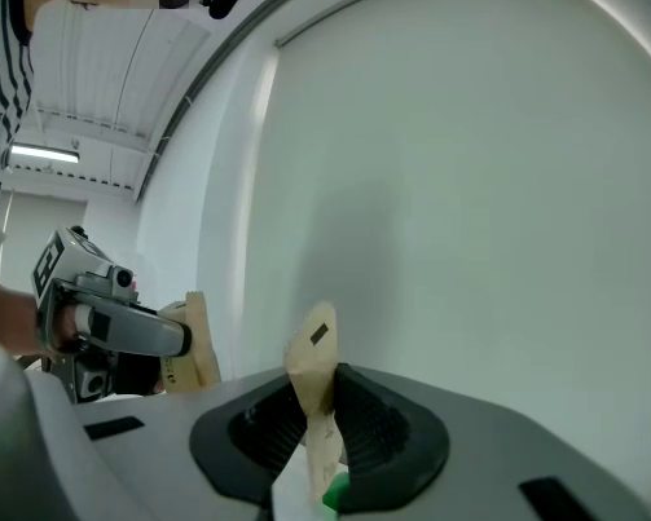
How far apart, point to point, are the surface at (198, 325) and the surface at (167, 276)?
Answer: 89.4 centimeters
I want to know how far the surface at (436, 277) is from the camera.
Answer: 32.0 centimeters
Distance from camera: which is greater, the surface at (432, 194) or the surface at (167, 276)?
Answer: the surface at (167, 276)
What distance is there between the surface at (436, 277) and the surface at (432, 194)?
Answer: 15.7 centimeters
